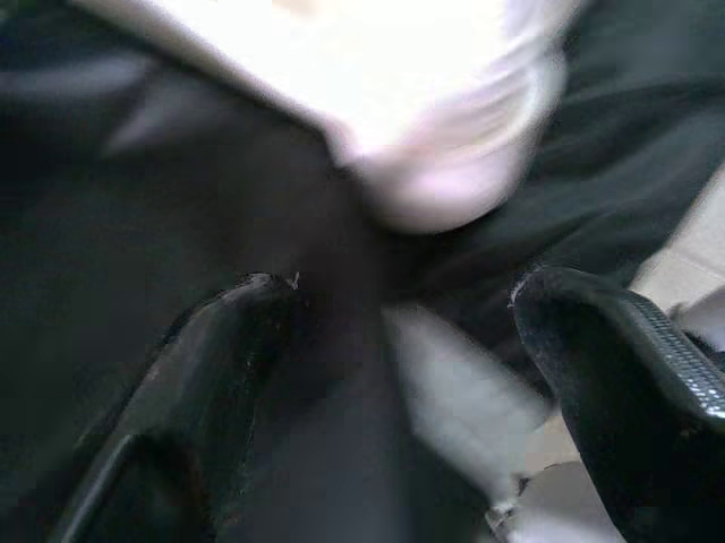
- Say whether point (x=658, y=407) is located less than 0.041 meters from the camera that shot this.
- no
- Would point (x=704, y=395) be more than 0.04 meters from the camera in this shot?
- yes
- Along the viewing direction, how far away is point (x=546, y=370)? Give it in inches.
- Point (x=546, y=370) has a depth from the camera of 3.6 inches.
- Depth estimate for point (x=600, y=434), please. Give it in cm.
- In this image, the depth of point (x=600, y=434) is roughly 7.3 centimeters.
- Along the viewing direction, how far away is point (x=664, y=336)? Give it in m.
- Relative to the camera, point (x=664, y=336) sits at a depth of 0.065 meters.
